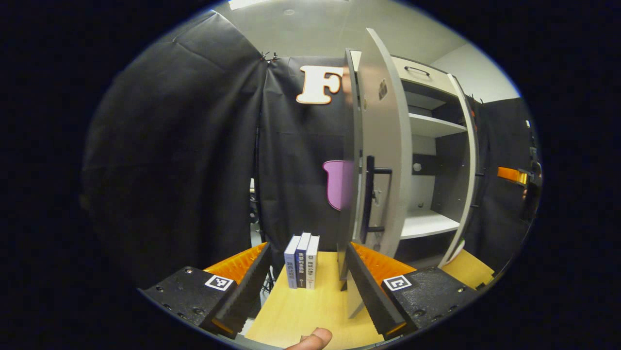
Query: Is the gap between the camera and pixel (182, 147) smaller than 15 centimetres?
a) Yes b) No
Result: b
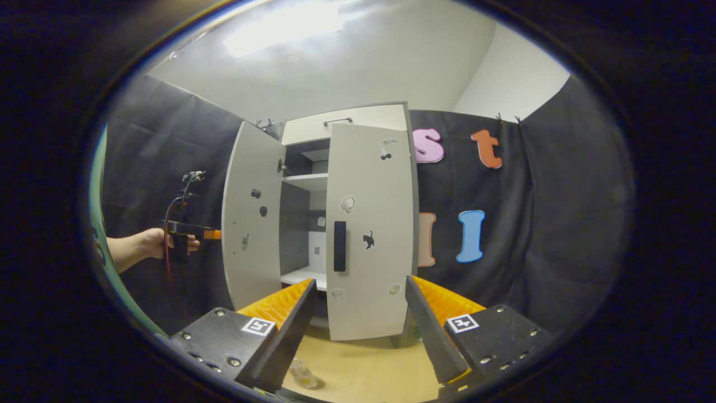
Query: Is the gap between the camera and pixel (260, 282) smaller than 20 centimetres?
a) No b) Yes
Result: a
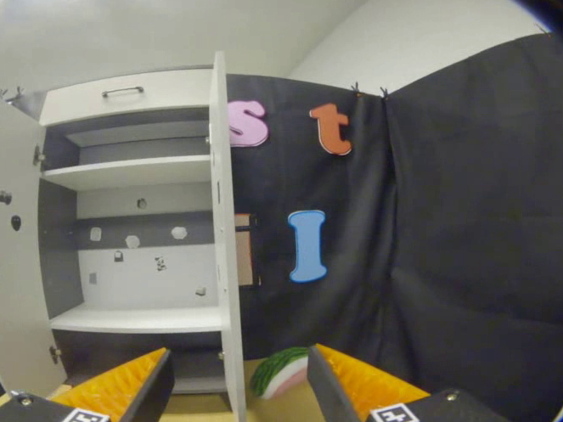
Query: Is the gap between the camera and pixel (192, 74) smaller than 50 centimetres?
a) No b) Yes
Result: a
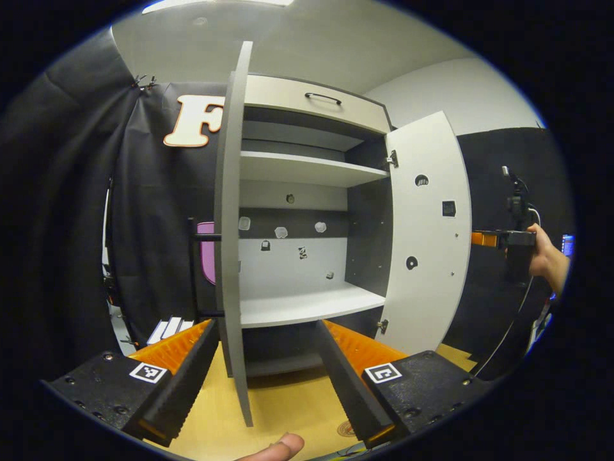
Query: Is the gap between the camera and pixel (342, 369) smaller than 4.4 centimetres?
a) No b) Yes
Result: a
